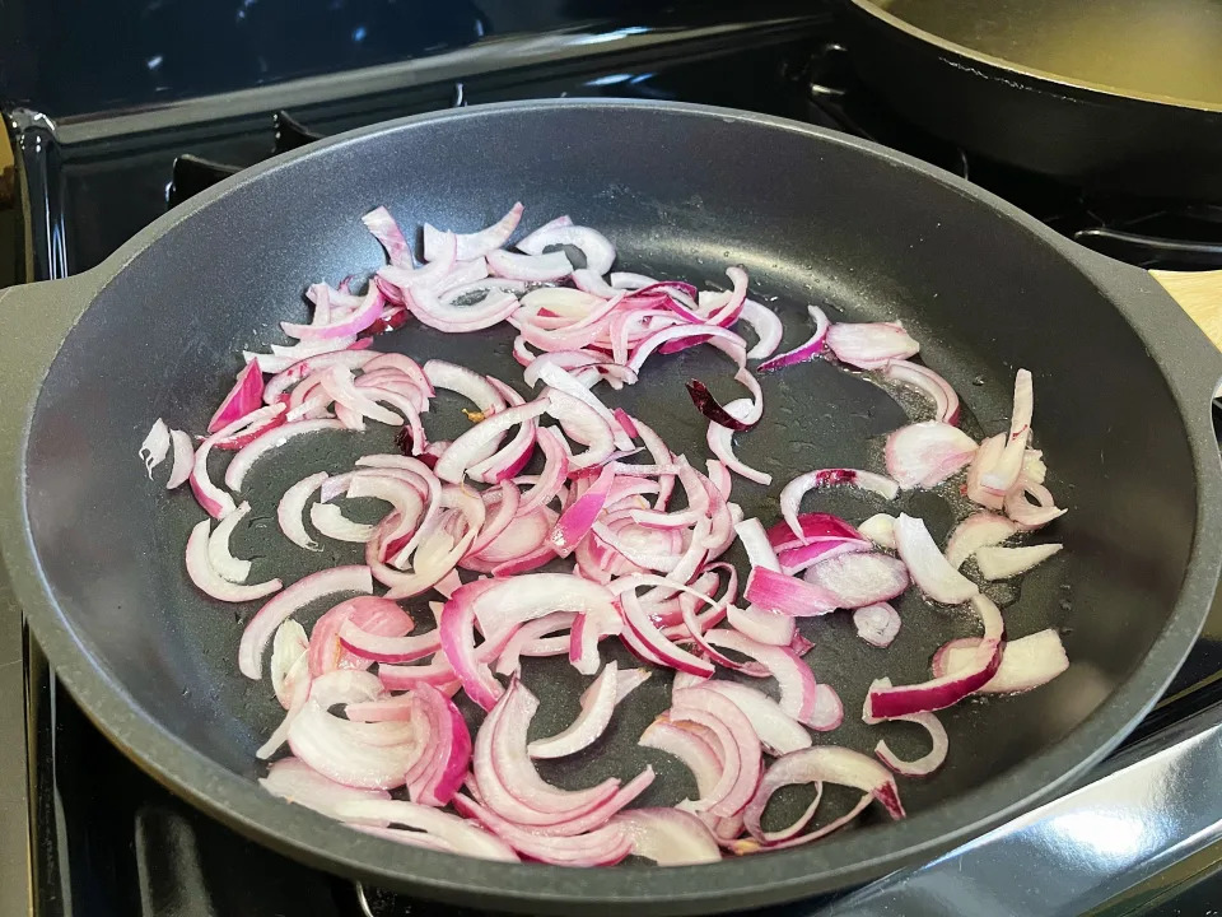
sensor-to-onion slice located at (292, 606) distance - 33.1 centimeters
